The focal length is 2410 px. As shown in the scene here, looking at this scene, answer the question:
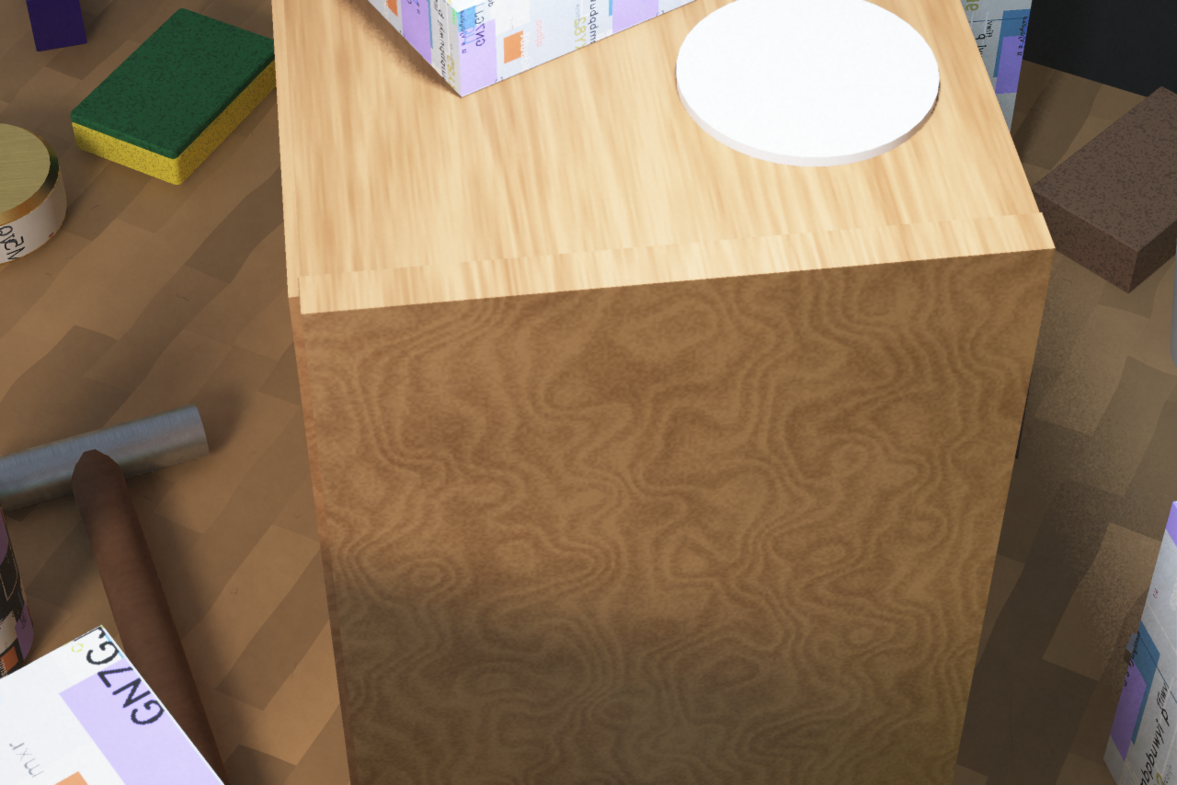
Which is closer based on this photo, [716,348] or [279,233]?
[716,348]

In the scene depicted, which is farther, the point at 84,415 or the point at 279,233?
the point at 279,233

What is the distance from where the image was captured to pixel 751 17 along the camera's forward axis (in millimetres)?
803

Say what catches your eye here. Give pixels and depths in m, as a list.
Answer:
- coaster (807, 80): 0.781 m
- box (1118, 196): 1.263 m

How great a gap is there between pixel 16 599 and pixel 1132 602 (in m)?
0.509

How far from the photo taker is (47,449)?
3.766 feet

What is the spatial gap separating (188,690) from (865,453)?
39.2cm

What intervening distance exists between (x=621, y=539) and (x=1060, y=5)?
76.5 cm

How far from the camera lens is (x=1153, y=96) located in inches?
51.94

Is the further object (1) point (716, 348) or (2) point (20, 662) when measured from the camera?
(2) point (20, 662)

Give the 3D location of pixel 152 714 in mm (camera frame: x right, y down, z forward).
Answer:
(-126, 93, 696)

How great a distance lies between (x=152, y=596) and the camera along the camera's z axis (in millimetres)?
1090

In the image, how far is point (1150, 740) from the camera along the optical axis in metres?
1.000

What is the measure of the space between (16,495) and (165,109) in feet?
0.902

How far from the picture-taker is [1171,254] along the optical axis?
127.3 cm

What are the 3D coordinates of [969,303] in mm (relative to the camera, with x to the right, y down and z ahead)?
(118, -27, 744)

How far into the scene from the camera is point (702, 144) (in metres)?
0.765

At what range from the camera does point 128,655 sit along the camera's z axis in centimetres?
107.6
